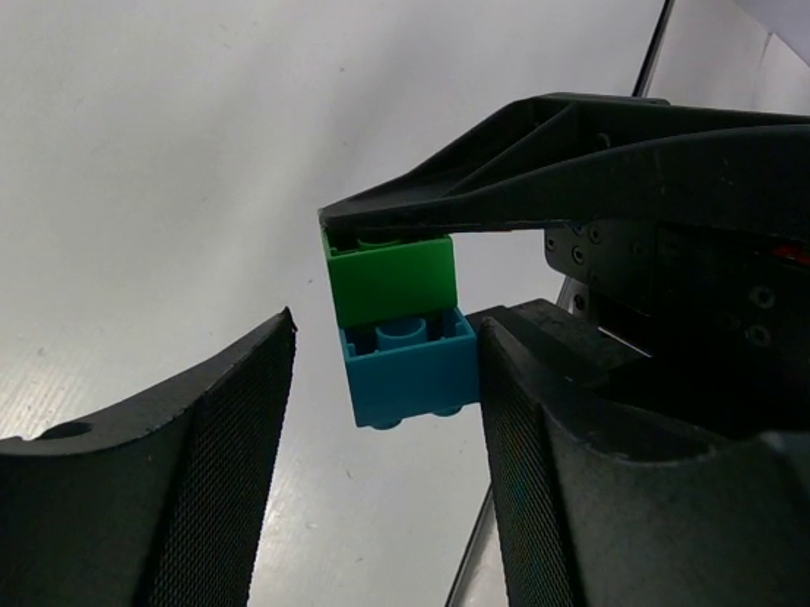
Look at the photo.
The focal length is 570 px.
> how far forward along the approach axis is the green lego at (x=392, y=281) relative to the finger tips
0.5 centimeters
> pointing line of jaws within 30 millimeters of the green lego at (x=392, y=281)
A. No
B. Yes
B
